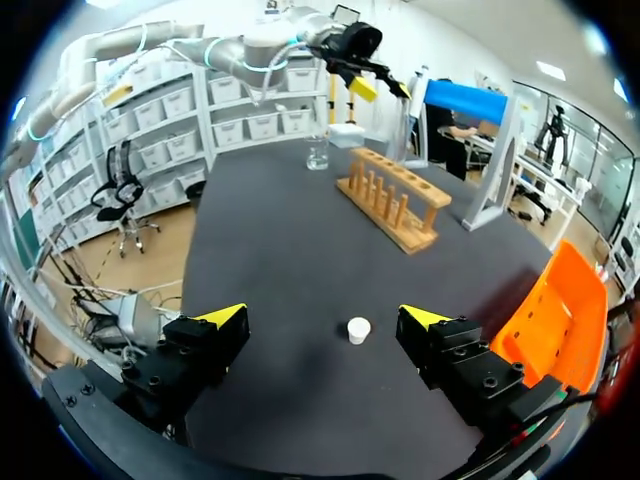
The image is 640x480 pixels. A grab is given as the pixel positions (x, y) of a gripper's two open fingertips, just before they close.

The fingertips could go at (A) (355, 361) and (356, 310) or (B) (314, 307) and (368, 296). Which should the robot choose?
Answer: A

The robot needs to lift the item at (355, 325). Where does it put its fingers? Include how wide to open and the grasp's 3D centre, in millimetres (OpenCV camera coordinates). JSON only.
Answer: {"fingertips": [[336, 330], [376, 339]], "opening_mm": 43, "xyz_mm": [33, 104, 197]}

